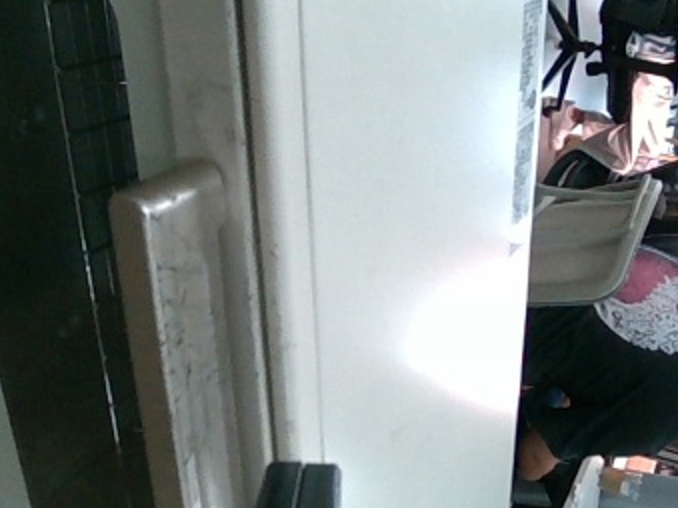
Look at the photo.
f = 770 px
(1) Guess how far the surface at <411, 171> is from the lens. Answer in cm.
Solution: 23.7
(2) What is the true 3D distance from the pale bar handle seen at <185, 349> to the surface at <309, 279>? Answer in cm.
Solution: 3.6
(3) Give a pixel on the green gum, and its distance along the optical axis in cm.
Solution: green gum not visible
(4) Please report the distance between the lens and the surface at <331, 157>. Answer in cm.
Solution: 19.6
